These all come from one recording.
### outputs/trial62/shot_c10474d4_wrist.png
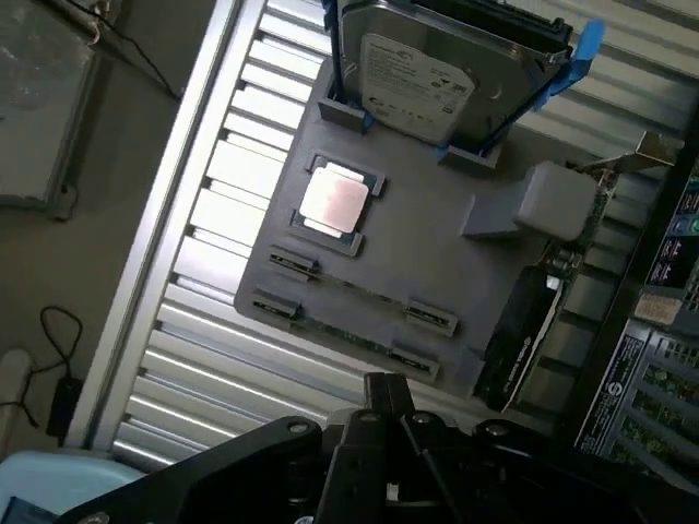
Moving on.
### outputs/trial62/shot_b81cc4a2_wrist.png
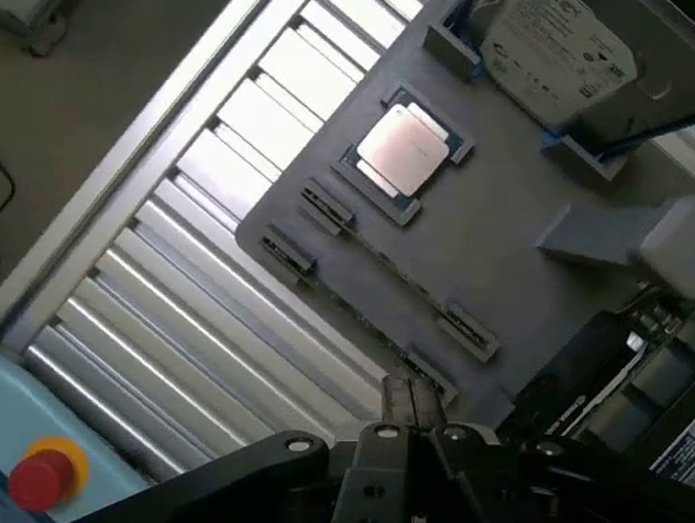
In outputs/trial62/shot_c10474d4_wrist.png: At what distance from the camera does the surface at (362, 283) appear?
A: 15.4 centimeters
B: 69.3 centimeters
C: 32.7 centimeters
C
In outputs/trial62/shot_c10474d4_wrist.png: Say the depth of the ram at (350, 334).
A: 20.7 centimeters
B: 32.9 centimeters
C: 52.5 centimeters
B
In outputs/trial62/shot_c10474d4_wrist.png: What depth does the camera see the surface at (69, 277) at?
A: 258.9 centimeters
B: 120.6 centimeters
B
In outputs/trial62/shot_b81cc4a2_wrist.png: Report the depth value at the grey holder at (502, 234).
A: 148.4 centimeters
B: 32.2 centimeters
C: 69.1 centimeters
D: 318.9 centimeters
B
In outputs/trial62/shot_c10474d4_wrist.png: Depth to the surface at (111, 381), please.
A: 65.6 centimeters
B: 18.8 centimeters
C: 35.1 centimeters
C
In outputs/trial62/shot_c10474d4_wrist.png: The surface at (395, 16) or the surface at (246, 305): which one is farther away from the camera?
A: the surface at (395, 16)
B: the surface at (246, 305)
B
